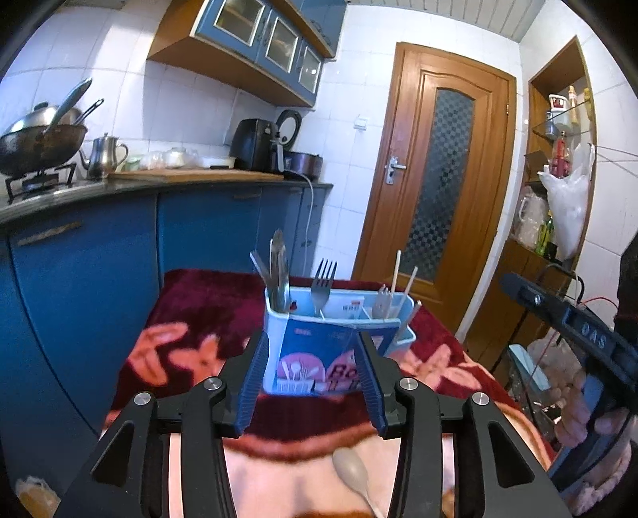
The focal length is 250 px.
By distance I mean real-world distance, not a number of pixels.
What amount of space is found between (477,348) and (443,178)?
104.8 cm

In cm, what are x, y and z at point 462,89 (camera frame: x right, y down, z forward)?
(94.5, -116.2, 101.3)

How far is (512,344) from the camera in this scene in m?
0.55

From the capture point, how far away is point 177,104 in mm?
810

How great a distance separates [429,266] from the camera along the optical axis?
1.49 m

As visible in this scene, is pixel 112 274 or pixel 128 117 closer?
pixel 112 274

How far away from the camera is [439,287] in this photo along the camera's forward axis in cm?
149.1

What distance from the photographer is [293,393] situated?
27.4 cm

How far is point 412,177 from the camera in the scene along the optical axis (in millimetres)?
1342

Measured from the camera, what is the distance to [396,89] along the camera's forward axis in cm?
117.8

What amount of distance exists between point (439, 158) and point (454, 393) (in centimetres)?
141.2

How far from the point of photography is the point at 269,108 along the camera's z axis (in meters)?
1.41

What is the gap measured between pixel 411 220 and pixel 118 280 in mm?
1493

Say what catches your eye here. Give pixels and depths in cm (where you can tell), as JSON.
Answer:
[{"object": "light blue utensil box", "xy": [327, 346], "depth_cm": 24.2}, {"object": "wooden door", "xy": [438, 199], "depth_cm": 133.3}, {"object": "kettle", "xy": [103, 157]}, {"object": "red flowered cloth", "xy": [191, 318], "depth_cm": 36.3}, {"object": "pale spoon", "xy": [353, 474], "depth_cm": 17.9}, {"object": "fork", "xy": [322, 283], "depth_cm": 28.9}]

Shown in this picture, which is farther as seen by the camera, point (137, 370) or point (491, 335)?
point (491, 335)

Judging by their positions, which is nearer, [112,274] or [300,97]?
[112,274]

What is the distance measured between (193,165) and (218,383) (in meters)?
1.03

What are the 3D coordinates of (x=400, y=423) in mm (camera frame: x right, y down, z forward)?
(27, 47, 63)
